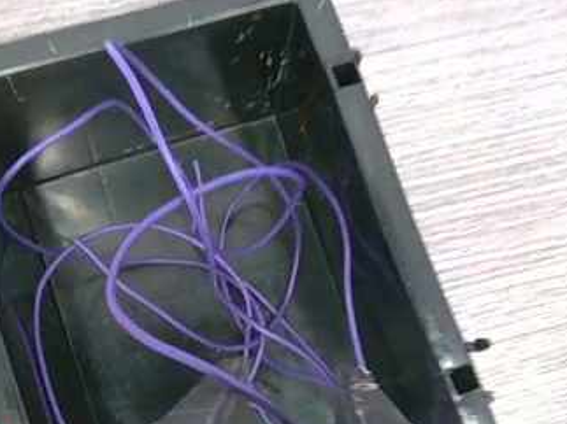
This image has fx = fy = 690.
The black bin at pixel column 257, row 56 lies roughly 11.2 cm from the fingertips.
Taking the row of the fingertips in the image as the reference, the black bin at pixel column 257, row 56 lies above it.
